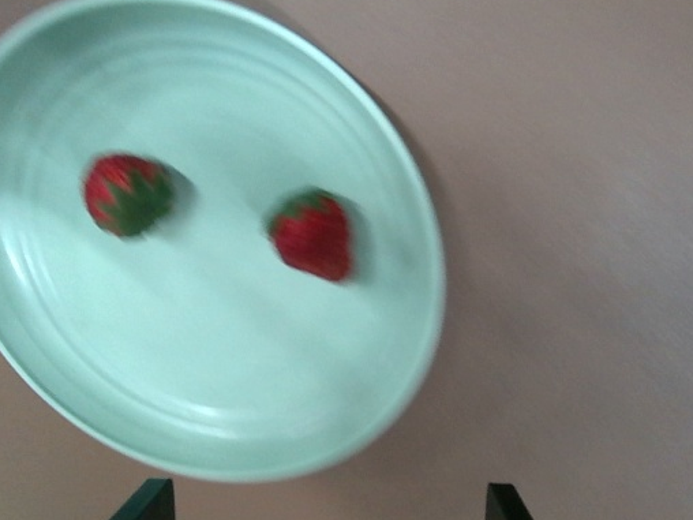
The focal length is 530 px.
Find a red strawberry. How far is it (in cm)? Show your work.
Position in the image: (128, 190)
Edge pixels: (85, 195), (173, 195)
Span in the image = 173 - 85 = 88 px
Physical span ≈ 3.1 cm
Distance = focal length * physical span / span in the image = 530 * 3.1 / 88 = 18.7 cm
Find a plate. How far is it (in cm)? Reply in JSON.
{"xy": [210, 360], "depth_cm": 24.8}
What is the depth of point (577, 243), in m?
0.209
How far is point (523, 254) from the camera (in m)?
0.214
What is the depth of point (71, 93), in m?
0.197
